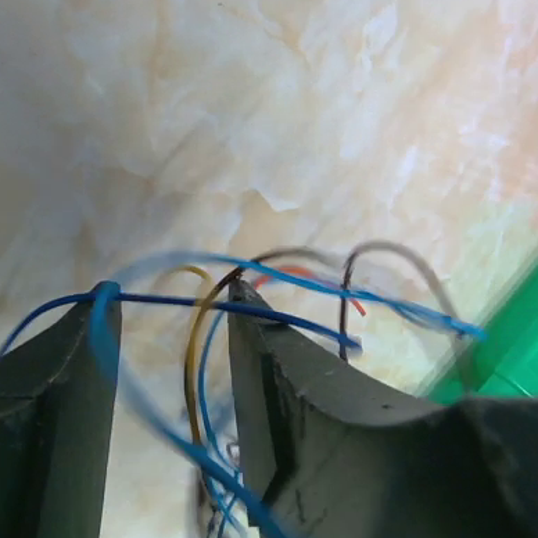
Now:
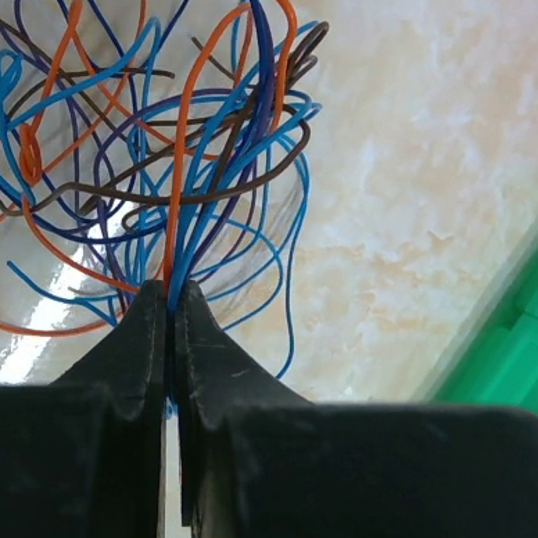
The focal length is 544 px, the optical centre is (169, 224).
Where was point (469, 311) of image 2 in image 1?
[436, 362]
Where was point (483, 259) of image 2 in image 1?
[464, 308]
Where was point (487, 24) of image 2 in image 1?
out of view
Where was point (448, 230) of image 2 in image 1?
[448, 271]
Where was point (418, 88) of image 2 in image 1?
[478, 92]
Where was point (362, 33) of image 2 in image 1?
out of view
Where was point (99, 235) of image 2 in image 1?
moved
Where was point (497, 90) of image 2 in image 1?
out of view
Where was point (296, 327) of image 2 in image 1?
hidden
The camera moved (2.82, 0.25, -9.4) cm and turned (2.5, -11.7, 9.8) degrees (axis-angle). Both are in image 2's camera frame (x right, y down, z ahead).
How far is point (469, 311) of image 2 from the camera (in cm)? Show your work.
Same point in image 1: (436, 362)
Lens distortion: small
Corrected for the turn = (436, 362) rotated by (-2.5, 11.7, -9.8) degrees = (622, 344)
Shift in x = 622 - 469 = 153 px
Pixels from centre = 622 - 169 = 453 px
Depth = (focal length × move right - pixels from centre × move ahead) / shift = (544 × 2.82 - 453 × (-9.4)) / 153 = (1534.08 - (-4258.2)) / 153 = 5792.28 / 153 = 37.9 cm
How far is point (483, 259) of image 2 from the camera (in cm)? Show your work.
Same point in image 1: (464, 308)
Lens distortion: small
Corrected for the turn = (464, 308) rotated by (-2.5, 11.7, -9.8) degrees = (645, 277)
Shift in x = 645 - 483 = 162 px
Pixels from centre = 645 - 169 = 476 px
Depth = (focal length × move right - pixels from centre × move ahead) / shift = (544 × 2.82 - 476 × (-9.4)) / 162 = (1534.08 - (-4474.4)) / 162 = 6008.48 / 162 = 37.1 cm
